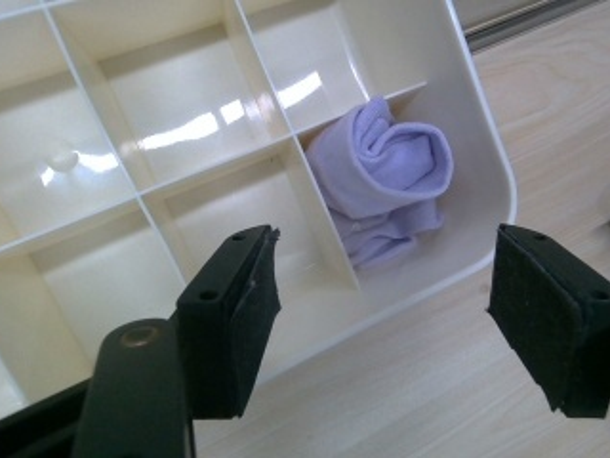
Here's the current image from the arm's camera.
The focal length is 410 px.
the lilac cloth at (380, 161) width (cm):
5.2
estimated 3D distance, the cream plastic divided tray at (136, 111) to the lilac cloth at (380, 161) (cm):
11.1
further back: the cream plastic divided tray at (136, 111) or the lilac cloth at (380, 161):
cream plastic divided tray
